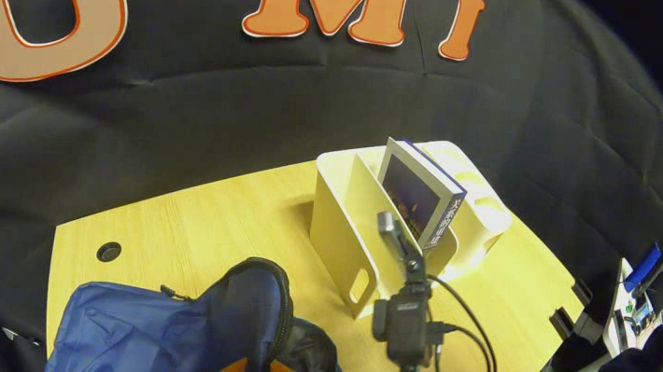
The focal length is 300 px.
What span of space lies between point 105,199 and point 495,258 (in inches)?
37.54

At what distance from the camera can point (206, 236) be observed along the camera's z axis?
22.29 inches

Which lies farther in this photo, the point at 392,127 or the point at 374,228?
the point at 392,127

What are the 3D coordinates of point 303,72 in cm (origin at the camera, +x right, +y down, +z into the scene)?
(-4.3, -27.0, 58.3)

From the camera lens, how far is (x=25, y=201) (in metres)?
0.387

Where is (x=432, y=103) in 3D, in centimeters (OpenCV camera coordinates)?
(32.5, -29.8, 86.5)

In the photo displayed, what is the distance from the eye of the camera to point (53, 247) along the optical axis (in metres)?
0.445

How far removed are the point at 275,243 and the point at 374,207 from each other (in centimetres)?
21.4

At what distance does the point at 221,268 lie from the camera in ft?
1.655

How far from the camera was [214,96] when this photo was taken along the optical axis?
52.2 centimetres

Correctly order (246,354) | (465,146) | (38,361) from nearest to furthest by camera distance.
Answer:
1. (246,354)
2. (38,361)
3. (465,146)

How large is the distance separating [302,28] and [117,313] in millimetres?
617

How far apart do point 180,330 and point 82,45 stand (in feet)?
1.647

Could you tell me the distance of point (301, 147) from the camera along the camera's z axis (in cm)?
75.9

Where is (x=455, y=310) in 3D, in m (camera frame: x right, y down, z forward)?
(0.263, 0.257, 0.513)

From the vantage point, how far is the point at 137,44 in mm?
356

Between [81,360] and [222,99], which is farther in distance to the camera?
[222,99]

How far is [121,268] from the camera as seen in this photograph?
45.4 centimetres

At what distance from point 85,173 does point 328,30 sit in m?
0.599

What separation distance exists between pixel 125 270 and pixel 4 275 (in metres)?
0.401

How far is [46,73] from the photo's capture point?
0.935 ft

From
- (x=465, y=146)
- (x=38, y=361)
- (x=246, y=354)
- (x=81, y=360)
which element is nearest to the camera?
(x=246, y=354)

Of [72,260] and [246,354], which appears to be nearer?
[246,354]
